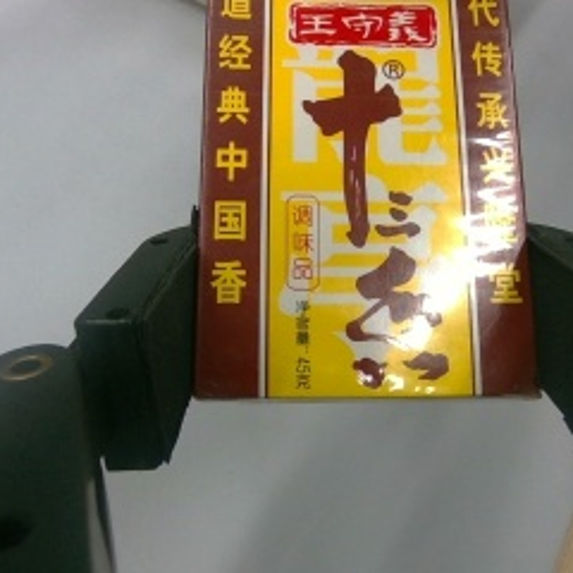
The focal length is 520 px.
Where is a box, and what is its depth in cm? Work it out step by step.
Position in the image: (364, 297)
Opposite edges: (201, 199), (521, 199)
Size in pixels = 521 - 201 = 320 px
True size: about 5.3 cm
Distance = focal length * true size / size in pixels = 520 * 5.3 / 320 = 8.6 cm
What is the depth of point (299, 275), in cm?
8.2
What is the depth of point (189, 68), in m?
0.254
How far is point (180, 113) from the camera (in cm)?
23.9
